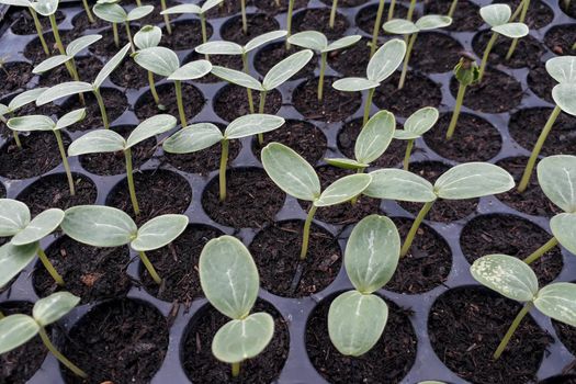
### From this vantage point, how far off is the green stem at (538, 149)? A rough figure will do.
31 cm

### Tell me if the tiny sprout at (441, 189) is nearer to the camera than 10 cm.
no

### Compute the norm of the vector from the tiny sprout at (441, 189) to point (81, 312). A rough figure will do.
15 cm

